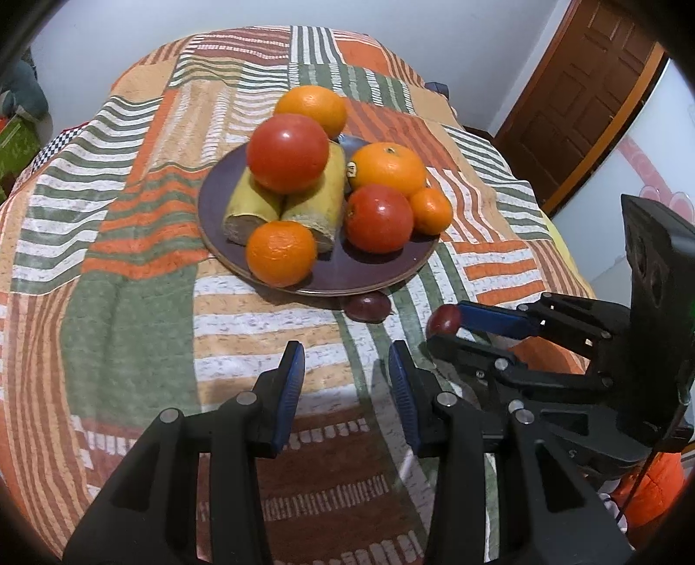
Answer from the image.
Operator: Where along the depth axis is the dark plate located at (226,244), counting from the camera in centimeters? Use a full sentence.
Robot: In camera coordinates, the dark plate located at (226,244) has a depth of 15.5 cm.
